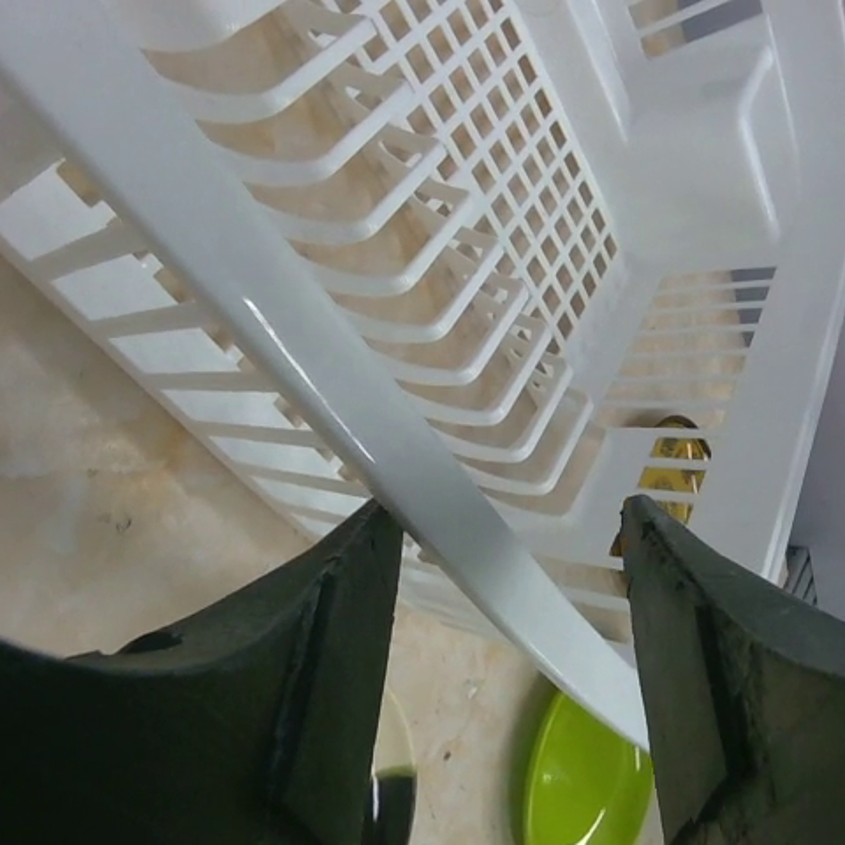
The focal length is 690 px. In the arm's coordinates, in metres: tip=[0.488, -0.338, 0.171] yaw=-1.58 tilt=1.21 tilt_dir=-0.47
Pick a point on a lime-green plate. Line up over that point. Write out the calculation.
Lime-green plate: at (597, 782)
Where the gripper would land: (487, 512)
Offset right in the image ≈ 0.273 m
Offset up in the image ≈ -0.174 m
Image right, in the arm's axes = (cos(yaw), sin(yaw)) = (cos(-1.58), sin(-1.58)) = (-0.009, -1.000)
Image up, in the arm's axes = (-sin(yaw), cos(yaw)) = (1.000, -0.009)
Move = offset right · image right + offset up · image up = 0.273 · (-0.009, -1.000) + (-0.174) · (1.000, -0.009) = (-0.176, -0.271) m
Goal = tip + move = (0.488, -0.338) + (-0.176, -0.271) = (0.312, -0.609) m
Length of the move = √((-0.176)² + (-0.271)²) = 0.323 m
Lined up already (within 0.02 m)? 0.323 ≥ 0.02, so no
